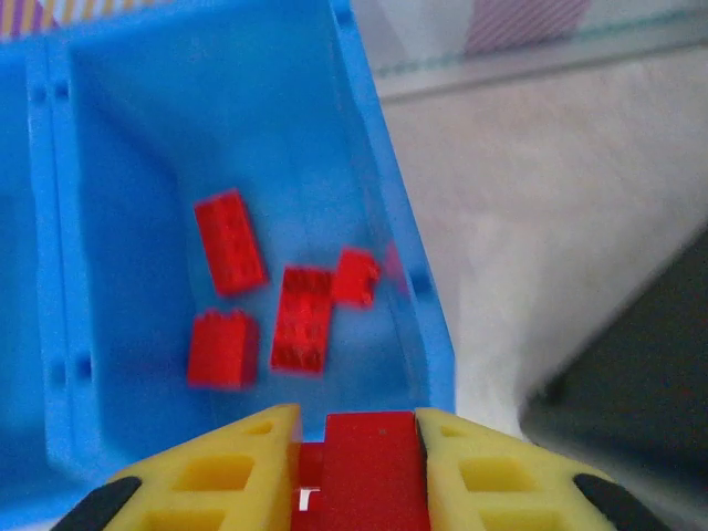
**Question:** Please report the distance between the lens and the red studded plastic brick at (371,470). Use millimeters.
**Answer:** ~74 millimeters

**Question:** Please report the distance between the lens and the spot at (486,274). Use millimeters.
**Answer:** ~285 millimeters

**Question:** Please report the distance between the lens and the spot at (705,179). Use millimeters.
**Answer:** ~295 millimeters

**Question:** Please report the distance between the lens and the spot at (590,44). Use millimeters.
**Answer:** ~338 millimeters

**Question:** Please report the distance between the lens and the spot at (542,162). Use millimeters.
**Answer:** ~302 millimeters

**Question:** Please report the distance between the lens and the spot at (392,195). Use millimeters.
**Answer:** ~183 millimeters

